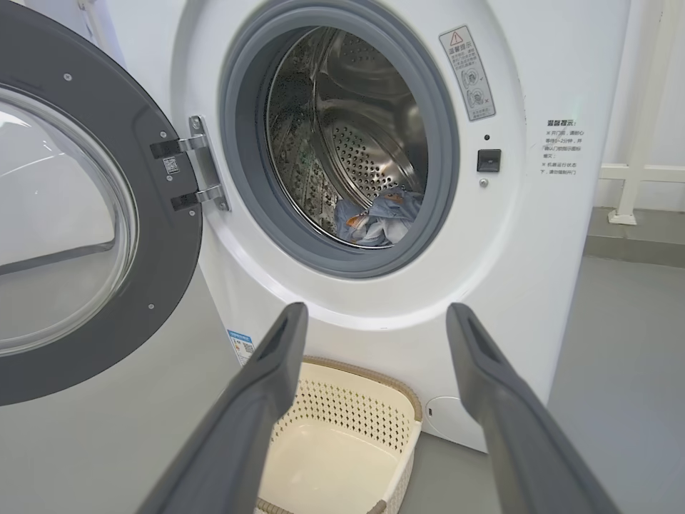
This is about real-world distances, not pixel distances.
Based on this photo, what's the distance between the point at (424, 239) and the point at (265, 252)?
Answer: That's roughly 0.258 metres.
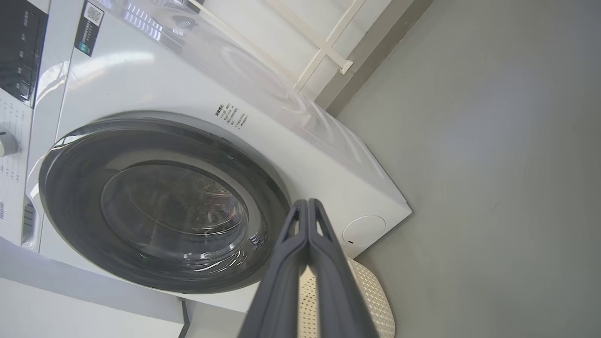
Based on this photo, what's the distance between the point at (279, 21) and the point at (561, 131)?
Answer: That's roughly 0.926 metres.
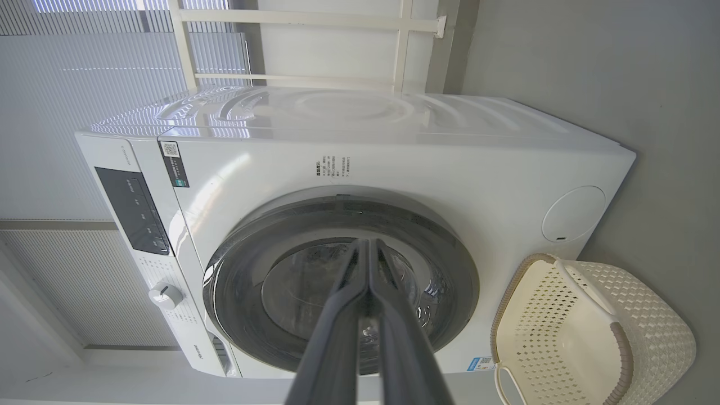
Based on this photo, what's the distance between the point at (129, 138) and the point at (164, 113)?
Answer: That's roughly 0.095 metres.
